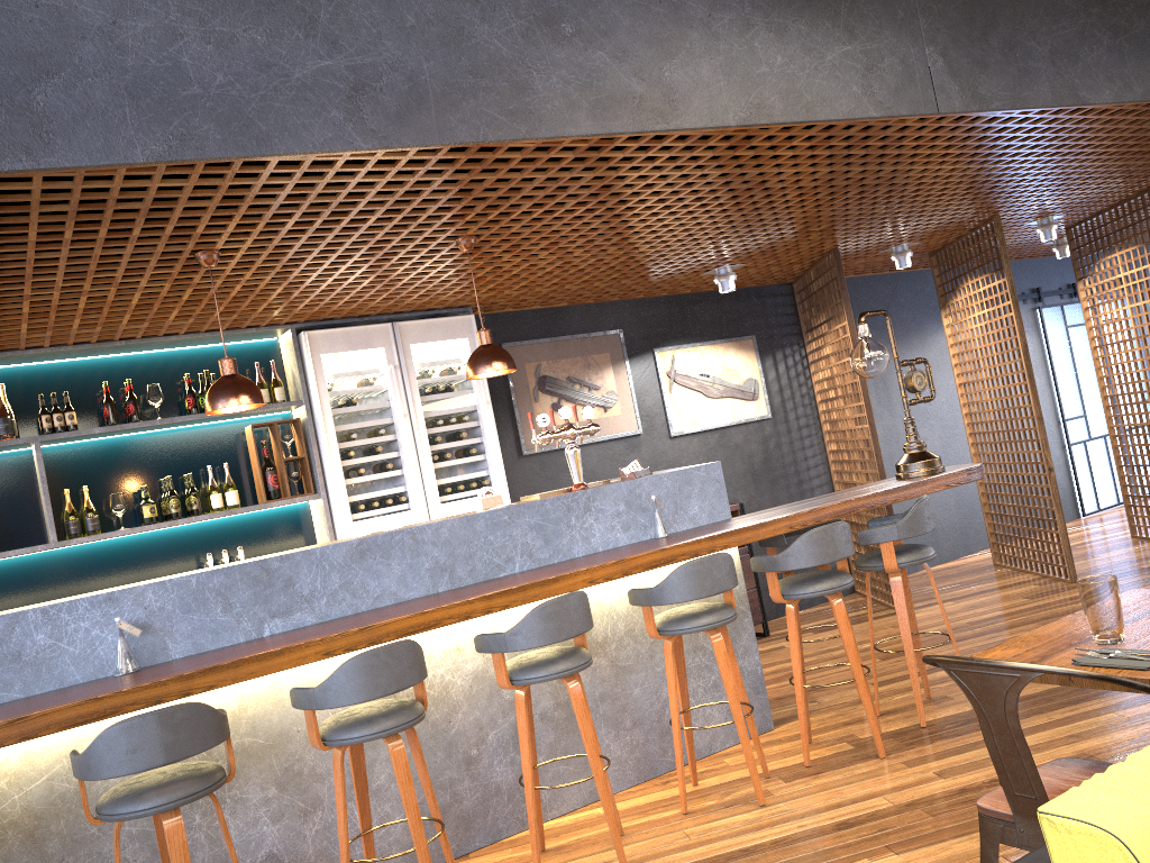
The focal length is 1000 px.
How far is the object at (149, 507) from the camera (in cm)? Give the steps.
Opposite edges: (145, 484), (149, 524)
Real size ≈ 22.9 cm
Apparent size = √((149 - 145)² + (524 - 484)²) = 40 px
Distance from the camera = focal length × real size / apparent size = 1000 × 22.9 / 40 = 572.5 cm
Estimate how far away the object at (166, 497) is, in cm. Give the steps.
Opposite edges: (167, 475), (166, 520)
Real size ≈ 25.7 cm
Apparent size = √((167 - 166)² + (520 - 475)²) = 45 px
Distance from the camera = focal length × real size / apparent size = 1000 × 25.7 / 45 = 571.1 cm
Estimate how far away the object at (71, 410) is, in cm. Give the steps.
Opposite edges: (65, 390), (73, 430)
Real size ≈ 22.5 cm
Apparent size = √((73 - 65)² + (430 - 390)²) = 41 px
Distance from the camera = focal length × real size / apparent size = 1000 × 22.5 / 41 = 548.8 cm
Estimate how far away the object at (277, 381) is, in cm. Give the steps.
Opposite edges: (271, 360), (285, 402)
Real size ≈ 27.4 cm
Apparent size = √((285 - 271)² + (402 - 360)²) = 44 px
Distance from the camera = focal length × real size / apparent size = 1000 × 27.4 / 44 = 622.7 cm
